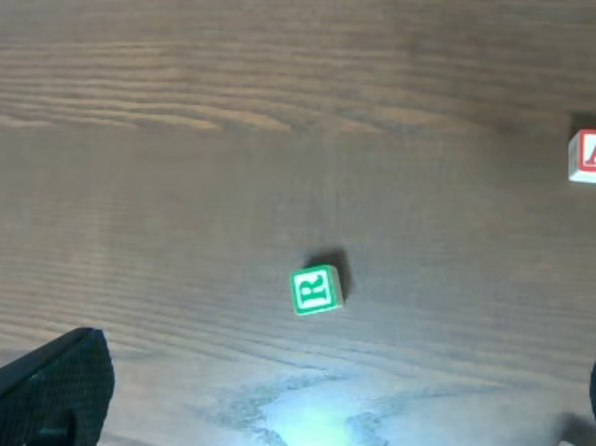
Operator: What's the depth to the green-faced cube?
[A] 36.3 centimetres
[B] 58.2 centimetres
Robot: [A]
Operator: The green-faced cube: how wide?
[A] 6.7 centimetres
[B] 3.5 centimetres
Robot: [B]
